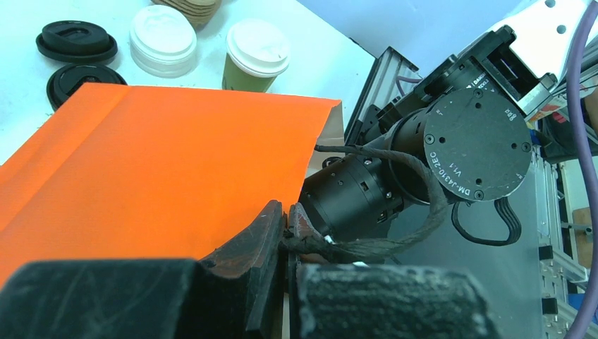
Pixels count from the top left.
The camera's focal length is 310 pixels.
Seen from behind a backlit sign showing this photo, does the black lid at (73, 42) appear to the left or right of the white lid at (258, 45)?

right

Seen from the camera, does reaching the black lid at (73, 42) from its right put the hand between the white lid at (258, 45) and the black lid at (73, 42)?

yes

